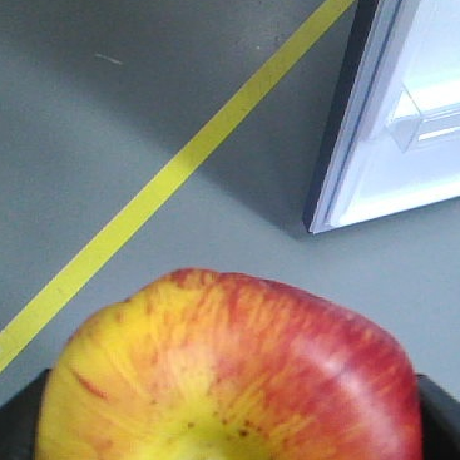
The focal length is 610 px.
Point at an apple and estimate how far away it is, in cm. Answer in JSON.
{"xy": [230, 431], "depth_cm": 9.6}
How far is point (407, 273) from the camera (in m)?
1.196
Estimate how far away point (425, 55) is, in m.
0.739
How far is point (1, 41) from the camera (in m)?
1.425
